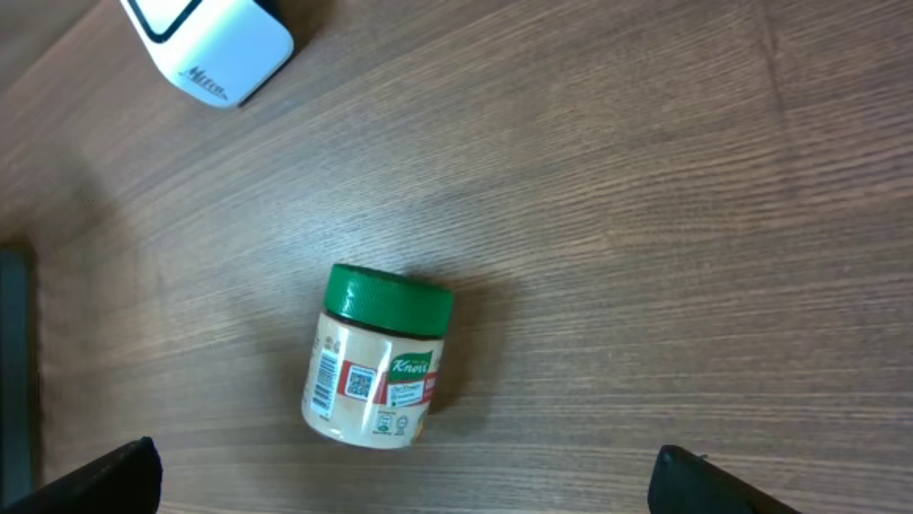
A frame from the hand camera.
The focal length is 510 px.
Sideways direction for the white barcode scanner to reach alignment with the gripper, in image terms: right.
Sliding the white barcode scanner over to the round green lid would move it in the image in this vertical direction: down.
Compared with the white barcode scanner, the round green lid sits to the right in the photo.
